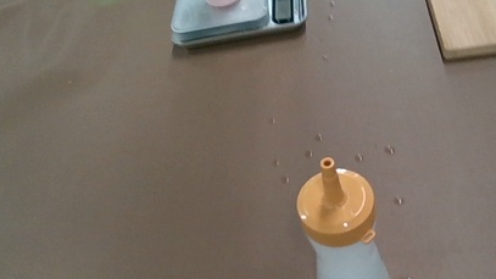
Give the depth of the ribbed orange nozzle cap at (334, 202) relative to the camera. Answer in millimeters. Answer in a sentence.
Seen from the camera, the ribbed orange nozzle cap at (334, 202) lies at a depth of 282 mm.
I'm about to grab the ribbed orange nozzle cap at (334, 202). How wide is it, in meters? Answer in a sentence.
The ribbed orange nozzle cap at (334, 202) has a width of 0.047 m.
